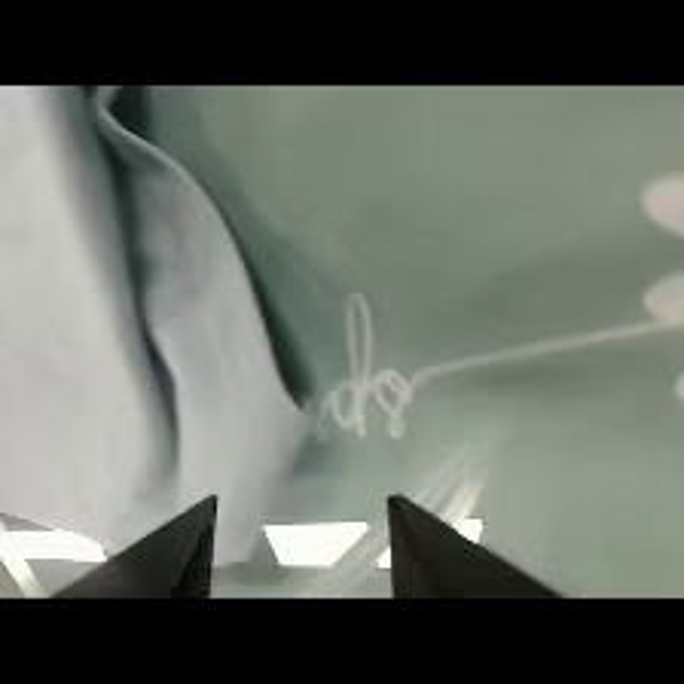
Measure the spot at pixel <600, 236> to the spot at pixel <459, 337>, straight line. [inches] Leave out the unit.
1.8

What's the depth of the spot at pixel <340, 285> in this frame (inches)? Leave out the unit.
8.1

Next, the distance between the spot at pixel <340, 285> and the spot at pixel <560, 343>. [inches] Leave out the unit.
2.5

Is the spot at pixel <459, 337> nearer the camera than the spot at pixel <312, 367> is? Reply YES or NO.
YES

